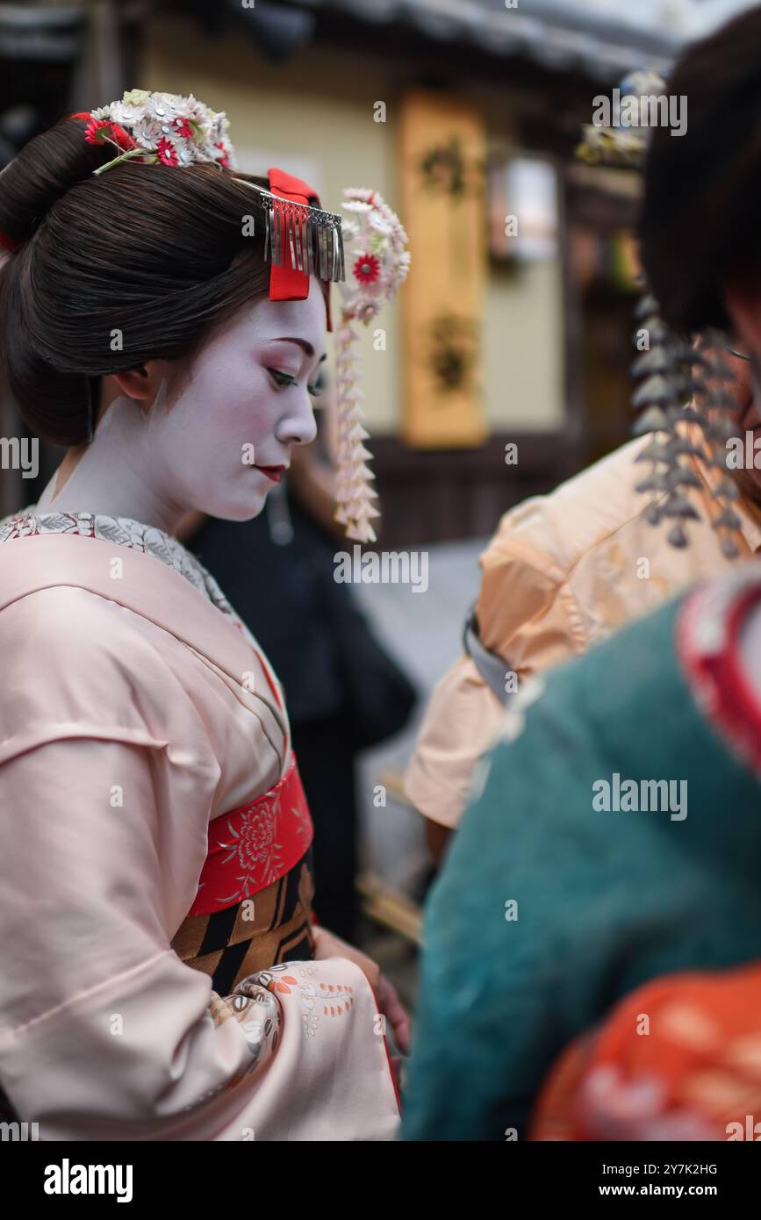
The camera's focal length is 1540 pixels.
Work out how far the silver hanging hair ornament at (672, 360) is from the camera's viewpoint. Maybe 82.7 cm.
Distance, the white flower kanzashi at (362, 306) to the silver hanging hair ornament at (672, 360)? Looks like 30.3 cm.
The surface at (444, 795) and the surface at (259, 378): which of them is farther from the lens? The surface at (444, 795).
I'd like the distance from the camera to the white flower kanzashi at (362, 306). It's about 106.6 cm away.
Any idea how far the surface at (323, 1036) is from the surface at (199, 477)? Around 34.7 cm.
